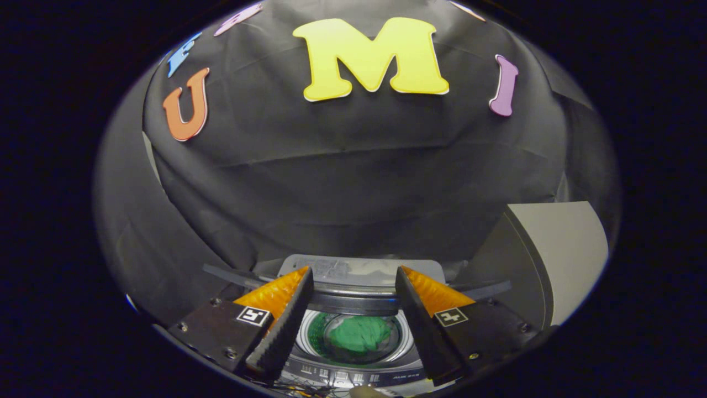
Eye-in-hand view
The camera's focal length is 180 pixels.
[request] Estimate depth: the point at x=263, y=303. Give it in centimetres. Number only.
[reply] 8.1
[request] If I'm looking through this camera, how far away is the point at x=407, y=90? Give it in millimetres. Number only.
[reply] 335
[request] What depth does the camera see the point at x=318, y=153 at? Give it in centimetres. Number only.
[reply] 45.7
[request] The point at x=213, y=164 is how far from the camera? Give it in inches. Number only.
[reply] 17.5
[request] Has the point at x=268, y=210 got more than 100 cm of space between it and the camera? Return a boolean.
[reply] false
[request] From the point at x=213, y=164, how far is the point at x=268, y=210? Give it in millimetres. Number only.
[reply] 293
